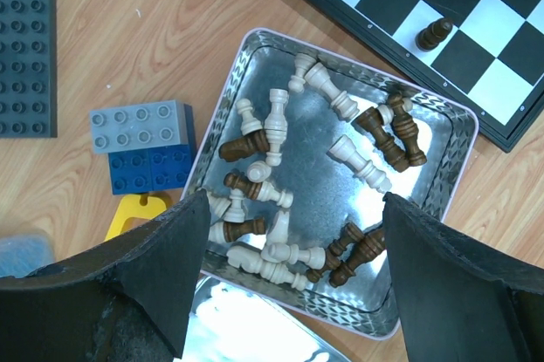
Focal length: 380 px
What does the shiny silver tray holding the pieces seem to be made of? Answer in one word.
Metal
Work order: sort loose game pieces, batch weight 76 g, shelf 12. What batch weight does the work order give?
The work order gives a batch weight of 76 g.
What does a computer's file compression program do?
It makes files smaller so they take up less storage space.
Align with the metal tin at x=455, y=126: left or right?
right
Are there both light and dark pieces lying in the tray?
Yes, both
Operator check: the dark grey studded baseplate at x=25, y=57 left or right of TCP?
left
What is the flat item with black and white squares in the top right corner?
A chessboard
Along the approach direction, how far is the metal tin at x=455, y=126 past the fingertips (millimetres)?
121
Say the depth of the dark grey studded baseplate at x=25, y=57. (in millimetres)
298
